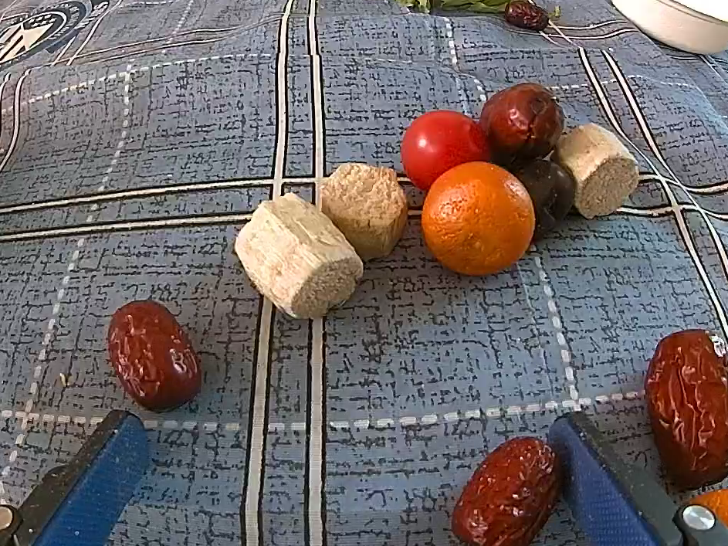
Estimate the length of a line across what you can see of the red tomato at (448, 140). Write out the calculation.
True size ≈ 2.8 cm
Endpoints: (402, 164), (479, 125)
Size in the image = √((479 − 402)² + (164 − 125)²) = 86 px
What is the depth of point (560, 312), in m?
0.133
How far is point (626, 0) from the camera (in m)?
0.255
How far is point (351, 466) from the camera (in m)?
0.107
